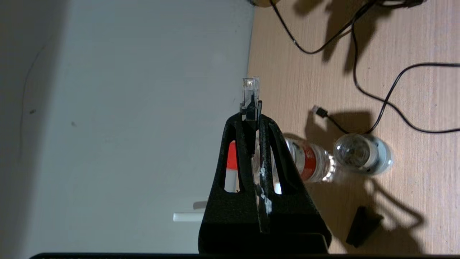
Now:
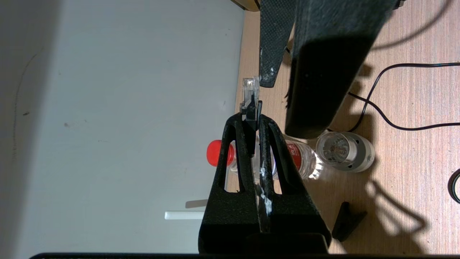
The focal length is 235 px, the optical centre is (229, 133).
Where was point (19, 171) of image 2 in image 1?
[25, 171]
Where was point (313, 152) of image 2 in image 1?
[327, 154]
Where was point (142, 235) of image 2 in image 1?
[149, 236]
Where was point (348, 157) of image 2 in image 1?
[366, 161]
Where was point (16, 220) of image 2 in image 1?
[23, 221]
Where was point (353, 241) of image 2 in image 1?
[368, 246]
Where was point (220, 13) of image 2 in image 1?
[230, 9]
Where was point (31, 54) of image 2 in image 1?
[38, 50]
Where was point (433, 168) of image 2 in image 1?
[458, 173]
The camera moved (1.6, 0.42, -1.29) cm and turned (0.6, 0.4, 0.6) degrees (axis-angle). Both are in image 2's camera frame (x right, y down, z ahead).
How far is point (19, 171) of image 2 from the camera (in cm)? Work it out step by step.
Same point in image 1: (25, 171)
Lens distortion: small
With the camera's turn undone = (25, 171) rotated by (-0.6, -0.4, -0.6) degrees = (22, 176)
Disparity in y = 176 - 171 = 5 px, too small to triangulate
Depth by eye ≈ 31.5 cm
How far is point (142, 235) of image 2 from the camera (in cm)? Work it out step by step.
Same point in image 1: (149, 236)
Lens distortion: small
With the camera's turn undone = (149, 236) rotated by (-0.6, -0.4, -0.6) degrees = (148, 240)
Disparity in x = 148 - 142 = 6 px, too small to triangulate
Depth by eye ≈ 42.6 cm
